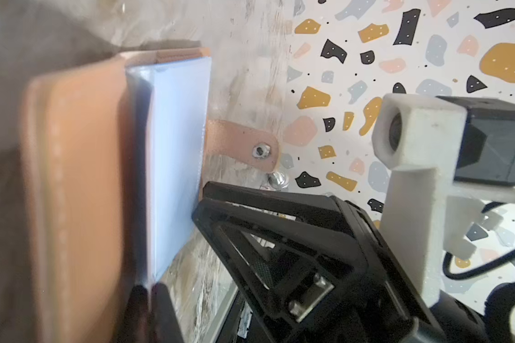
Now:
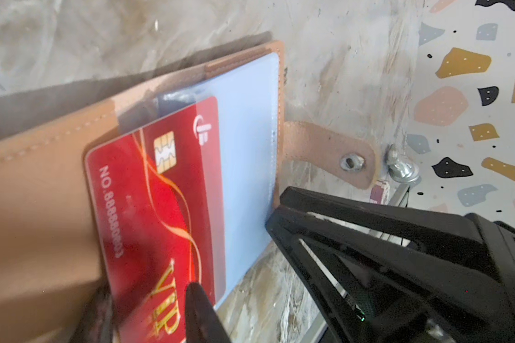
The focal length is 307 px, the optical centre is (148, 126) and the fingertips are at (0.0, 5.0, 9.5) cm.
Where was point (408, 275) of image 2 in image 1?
[301, 241]
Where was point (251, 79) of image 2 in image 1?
[191, 73]
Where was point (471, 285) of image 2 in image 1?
[339, 242]
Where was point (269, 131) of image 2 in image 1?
[201, 124]
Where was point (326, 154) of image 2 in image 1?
[241, 146]
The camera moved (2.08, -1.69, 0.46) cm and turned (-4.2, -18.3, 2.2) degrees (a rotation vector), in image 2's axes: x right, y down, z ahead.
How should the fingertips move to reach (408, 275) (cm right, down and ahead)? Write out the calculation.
Same point in image 1: (301, 241)
Lens distortion: small
Without the rotation = (301, 241) rotated by (4.2, 18.3, -2.2) degrees = (451, 232)
Disparity in x = 451 - 408 = 43 px
Pixels from centre = 451 - 148 = 303 px
Depth = (focal length * move right - pixels from centre * move ahead) / disparity = (307 * 2.08 - 303 * 0.46) / 43 = (638.56 - 139.38) / 43 = 499.18 / 43 = 11.6 cm
Right of the camera: about 9.9 cm
Down from the camera: about 5.3 cm
From the fingertips = (right, down, depth) - fingertips = (9.9, 5.3, 11.6) - (0.0, 5.0, 9.5) = (9.9, 0.3, 2.1) cm
Between the fingers? no
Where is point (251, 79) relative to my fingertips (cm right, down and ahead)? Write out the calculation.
Same point in image 1: (191, 73)
Lens distortion: small
Without the rotation = (191, 73) rotated by (4.2, 18.3, -2.2) degrees = (298, 39)
Disparity in x = 298 - 251 = 47 px
Pixels from centre = 298 - 148 = 150 px
Depth = (focal length * move right - pixels from centre * move ahead) / disparity = (307 * 2.08 - 150 * 0.46) / 47 = (638.56 - 69) / 47 = 569.56 / 47 = 12.1 cm
Right of the camera = (x - centre x) * depth / focal length = (251 - 148) * 12.1 / 307 = 4.1 cm
Down from the camera = (y - centre y) * depth / focal length = (79 - 126) * 12.1 / 307 = -1.9 cm
From the fingertips = (right, down, depth) - fingertips = (4.1, -1.9, 12.1) - (0.0, 5.0, 9.5) = (4.1, -6.9, 2.6) cm
Between the fingers? no
